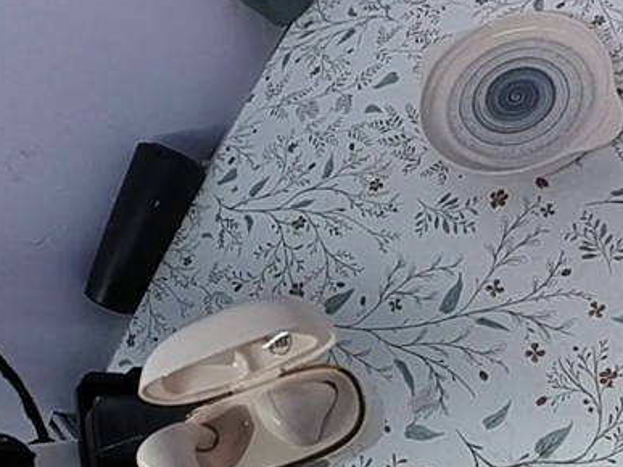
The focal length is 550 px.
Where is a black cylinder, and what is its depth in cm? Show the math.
Location: (163, 179)
Opposite edges: (99, 304), (176, 152)
Apparent size = √((176 − 99)² + (304 − 152)²) = 170 px
Actual size ≈ 21.2 cm
Distance from the camera = focal length × actual size ÷ apparent size = 550 × 21.2 ÷ 170 = 68.6 cm
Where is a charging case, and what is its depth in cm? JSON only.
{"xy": [253, 348], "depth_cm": 12.6}
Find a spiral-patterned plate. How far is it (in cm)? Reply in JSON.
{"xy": [520, 97], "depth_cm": 45.2}
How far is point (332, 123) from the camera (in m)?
0.599
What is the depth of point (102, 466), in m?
0.171
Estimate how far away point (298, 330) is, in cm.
12.4
